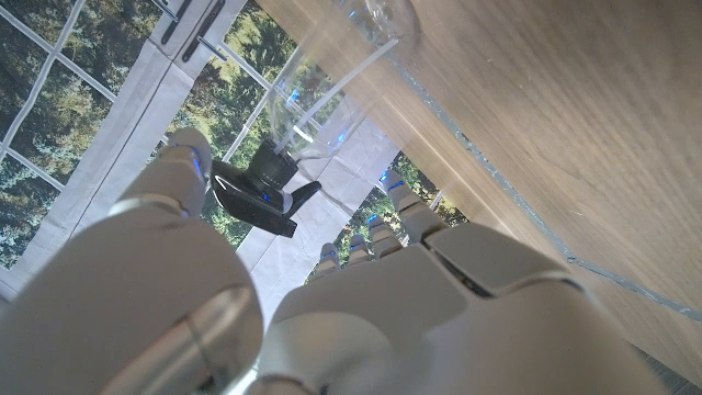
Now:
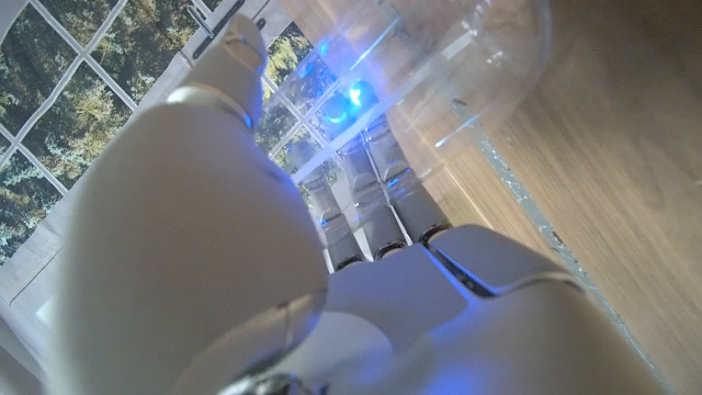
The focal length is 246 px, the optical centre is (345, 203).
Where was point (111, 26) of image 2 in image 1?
[76, 22]
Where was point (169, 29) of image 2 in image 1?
[134, 17]
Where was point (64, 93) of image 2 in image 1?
[42, 94]
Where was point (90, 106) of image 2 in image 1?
[70, 103]
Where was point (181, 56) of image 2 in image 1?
[150, 43]
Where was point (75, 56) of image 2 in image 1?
[46, 55]
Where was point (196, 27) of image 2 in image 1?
[160, 13]
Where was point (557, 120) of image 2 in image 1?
[428, 40]
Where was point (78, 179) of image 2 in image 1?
[72, 174]
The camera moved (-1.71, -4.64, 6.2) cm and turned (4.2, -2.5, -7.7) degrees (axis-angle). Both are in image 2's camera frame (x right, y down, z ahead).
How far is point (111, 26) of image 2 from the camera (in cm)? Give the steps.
Same point in image 1: (76, 22)
Lens distortion: small, but non-square pixels can throw off triangulation
Depth ≈ 41.9 cm
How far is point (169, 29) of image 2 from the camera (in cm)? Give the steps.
Same point in image 1: (134, 17)
Lens distortion: small, but non-square pixels can throw off triangulation
Depth ≈ 41.6 cm
